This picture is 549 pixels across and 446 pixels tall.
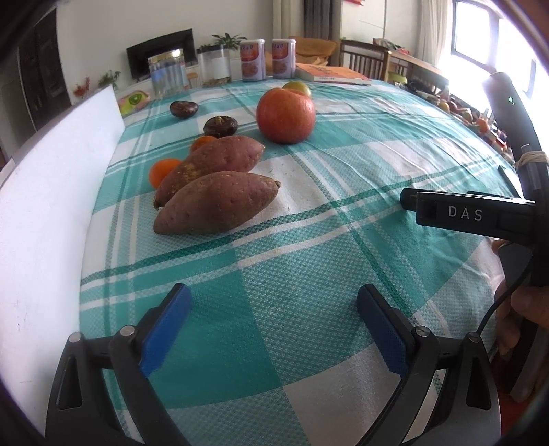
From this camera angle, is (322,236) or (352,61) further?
(352,61)

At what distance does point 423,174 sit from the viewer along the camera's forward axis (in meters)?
0.188

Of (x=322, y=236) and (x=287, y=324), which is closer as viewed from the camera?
(x=287, y=324)

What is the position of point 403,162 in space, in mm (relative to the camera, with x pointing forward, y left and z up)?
(201, -150, 74)

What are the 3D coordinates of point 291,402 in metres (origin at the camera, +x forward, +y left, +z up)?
(0.075, -0.009, -0.083)

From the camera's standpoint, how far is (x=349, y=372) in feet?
0.270

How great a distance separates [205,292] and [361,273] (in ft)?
0.306

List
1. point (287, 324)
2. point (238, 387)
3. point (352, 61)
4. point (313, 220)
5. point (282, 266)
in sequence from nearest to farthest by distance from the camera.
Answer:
1. point (238, 387)
2. point (287, 324)
3. point (282, 266)
4. point (313, 220)
5. point (352, 61)

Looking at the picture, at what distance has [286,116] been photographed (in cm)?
18.7

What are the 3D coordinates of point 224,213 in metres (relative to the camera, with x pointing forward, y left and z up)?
(0.124, 0.028, 0.008)

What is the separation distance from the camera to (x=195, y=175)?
142mm

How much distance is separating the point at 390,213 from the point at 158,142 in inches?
11.16

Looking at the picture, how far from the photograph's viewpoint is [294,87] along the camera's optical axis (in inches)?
10.33

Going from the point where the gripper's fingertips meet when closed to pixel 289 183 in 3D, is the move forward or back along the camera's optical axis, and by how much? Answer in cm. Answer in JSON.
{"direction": "forward", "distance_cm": 4.3}

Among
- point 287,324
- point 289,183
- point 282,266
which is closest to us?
point 287,324

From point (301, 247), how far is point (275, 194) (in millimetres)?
38

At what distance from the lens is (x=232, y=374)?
0.278ft

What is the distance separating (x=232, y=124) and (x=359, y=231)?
0.184 metres

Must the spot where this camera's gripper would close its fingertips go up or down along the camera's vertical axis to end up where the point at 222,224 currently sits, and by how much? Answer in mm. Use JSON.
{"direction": "up", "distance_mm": 36}

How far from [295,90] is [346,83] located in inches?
15.67

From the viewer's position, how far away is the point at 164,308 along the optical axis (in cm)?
8.2

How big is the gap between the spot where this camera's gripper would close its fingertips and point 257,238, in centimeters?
3.0

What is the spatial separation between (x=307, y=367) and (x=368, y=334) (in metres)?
0.037

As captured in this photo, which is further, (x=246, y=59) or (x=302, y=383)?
(x=246, y=59)

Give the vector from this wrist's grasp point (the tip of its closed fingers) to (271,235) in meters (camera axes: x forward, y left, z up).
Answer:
(0.007, 0.000, 0.030)

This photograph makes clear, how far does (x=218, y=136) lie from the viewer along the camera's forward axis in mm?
219

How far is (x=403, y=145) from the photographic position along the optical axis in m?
0.231
